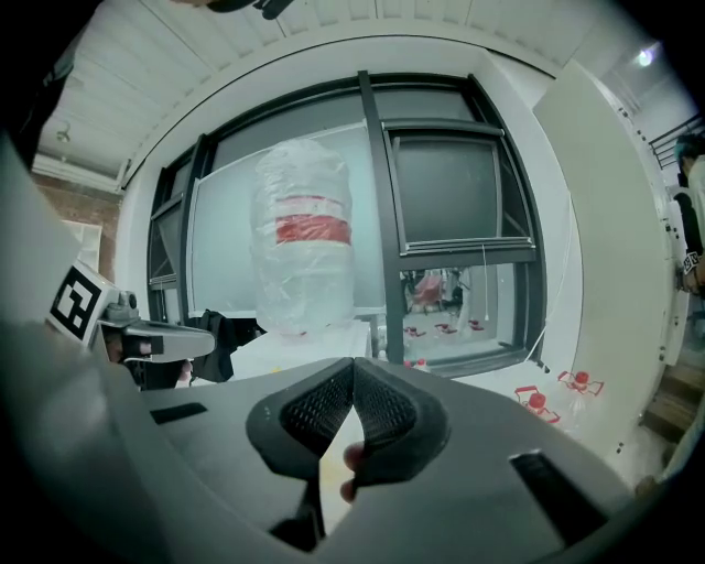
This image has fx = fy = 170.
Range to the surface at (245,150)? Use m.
1.133 m.
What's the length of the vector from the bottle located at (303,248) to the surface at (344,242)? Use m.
0.101 m.
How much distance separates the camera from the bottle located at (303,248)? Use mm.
317 mm.
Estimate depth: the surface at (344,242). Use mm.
379 mm.
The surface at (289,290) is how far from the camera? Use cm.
31.5 cm.
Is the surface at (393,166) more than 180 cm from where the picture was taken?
No.
